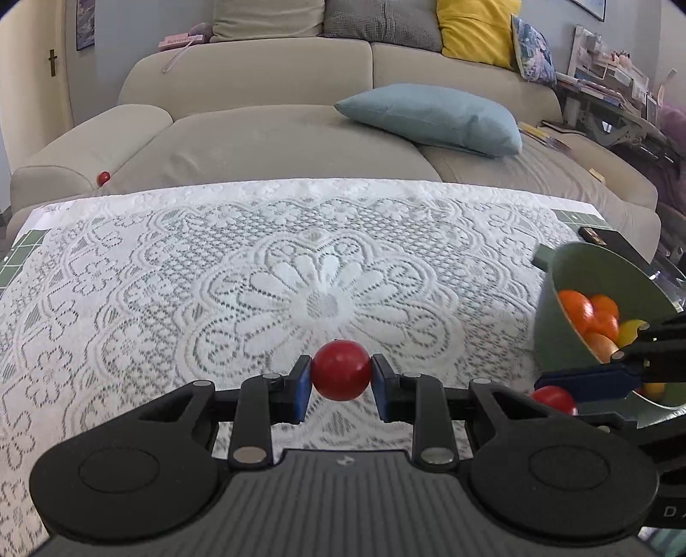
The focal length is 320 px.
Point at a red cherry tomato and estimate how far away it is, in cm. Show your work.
Location: (341, 366)
Opposite edges: (341, 339), (341, 401)
Span in the image = 401 − 339 = 62 px
True span ≈ 2.9 cm
Distance from the camera = focal length × true span ÷ span in the image = 320 × 2.9 ÷ 62 = 15.0 cm
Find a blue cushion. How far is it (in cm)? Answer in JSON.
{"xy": [441, 117], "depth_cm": 63.1}
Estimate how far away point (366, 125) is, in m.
0.724
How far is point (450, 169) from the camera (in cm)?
63.0
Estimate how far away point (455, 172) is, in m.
0.621
